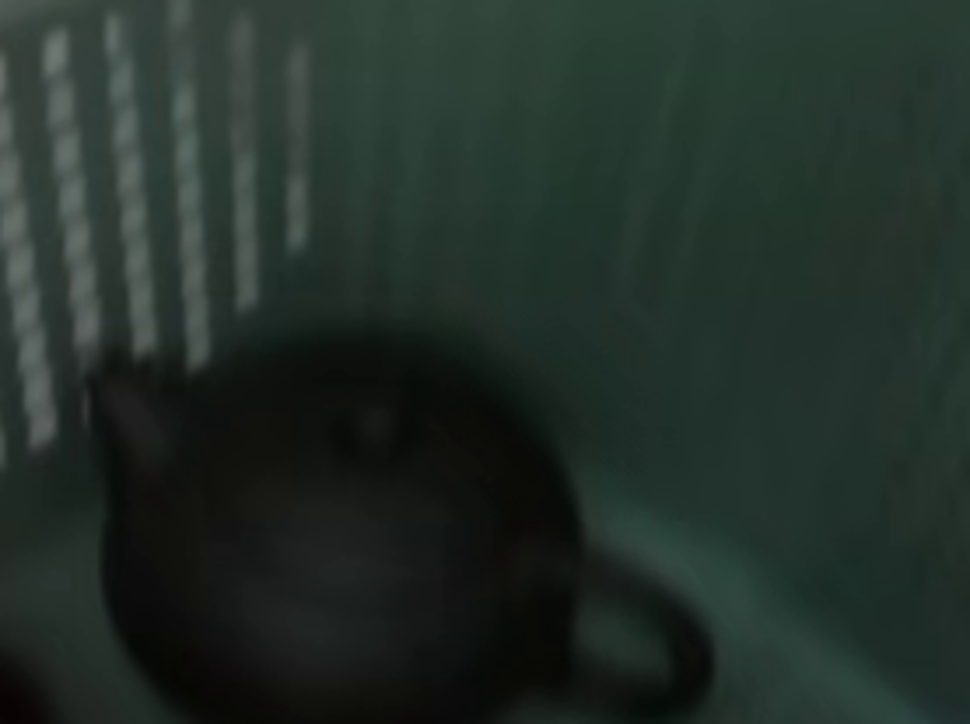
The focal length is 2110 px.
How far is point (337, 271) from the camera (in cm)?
38.8
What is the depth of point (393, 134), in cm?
37.0
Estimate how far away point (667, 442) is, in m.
0.401
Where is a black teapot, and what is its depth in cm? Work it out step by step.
Location: (351, 540)
Opposite edges: (107, 576), (580, 521)
Span in the image = √((580 − 107)² + (576 − 521)²) = 476 px
Real span ≈ 8.0 cm
Distance from the camera = focal length × real span ÷ span in the image = 2110 × 8.0 ÷ 476 = 35.5 cm
